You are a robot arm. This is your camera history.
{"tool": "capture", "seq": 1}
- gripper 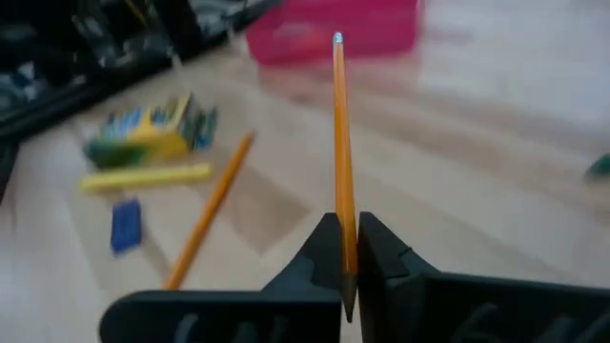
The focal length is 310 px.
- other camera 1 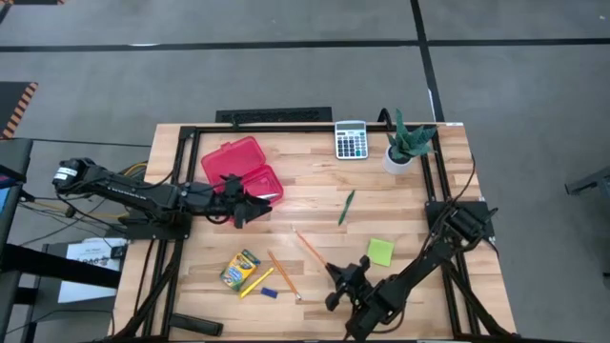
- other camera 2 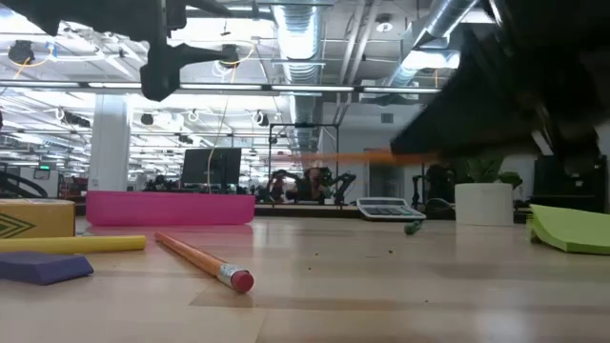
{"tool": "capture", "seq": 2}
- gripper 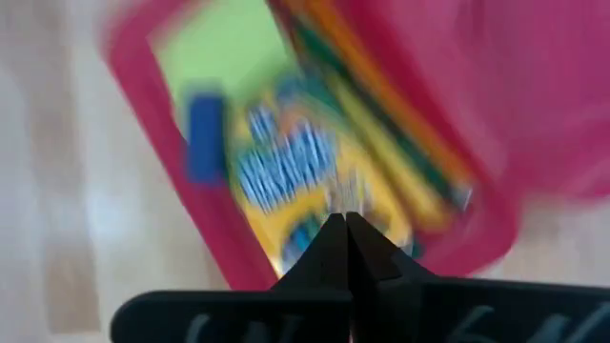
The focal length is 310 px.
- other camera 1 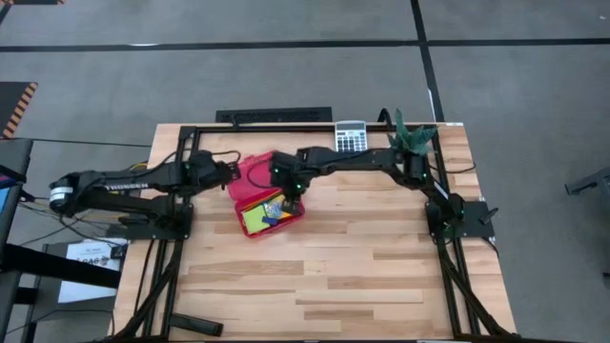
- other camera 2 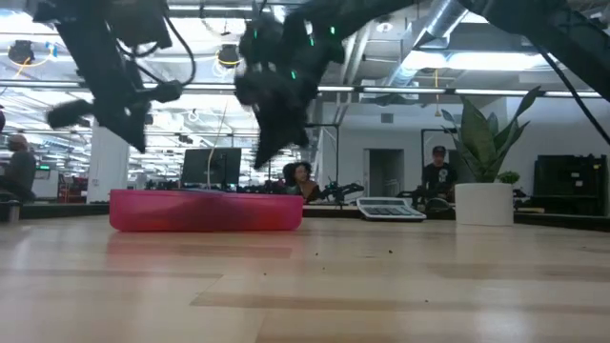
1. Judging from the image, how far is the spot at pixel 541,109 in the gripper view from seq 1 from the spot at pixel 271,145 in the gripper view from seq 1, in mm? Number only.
221
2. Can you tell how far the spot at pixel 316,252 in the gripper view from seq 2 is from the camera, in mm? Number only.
74
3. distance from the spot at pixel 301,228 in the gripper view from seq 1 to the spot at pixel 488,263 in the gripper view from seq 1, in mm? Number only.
109
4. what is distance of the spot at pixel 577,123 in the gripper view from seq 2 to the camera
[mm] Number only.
162
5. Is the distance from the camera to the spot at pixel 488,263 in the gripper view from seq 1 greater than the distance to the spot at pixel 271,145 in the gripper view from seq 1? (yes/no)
No
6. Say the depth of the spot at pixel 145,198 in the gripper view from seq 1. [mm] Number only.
261
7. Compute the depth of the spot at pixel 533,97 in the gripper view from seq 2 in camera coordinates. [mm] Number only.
165
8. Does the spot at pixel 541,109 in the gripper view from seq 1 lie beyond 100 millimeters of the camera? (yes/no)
Yes
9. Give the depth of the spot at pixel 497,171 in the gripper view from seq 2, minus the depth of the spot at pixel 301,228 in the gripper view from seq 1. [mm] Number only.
-34
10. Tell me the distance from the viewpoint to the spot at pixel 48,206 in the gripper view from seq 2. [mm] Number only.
230
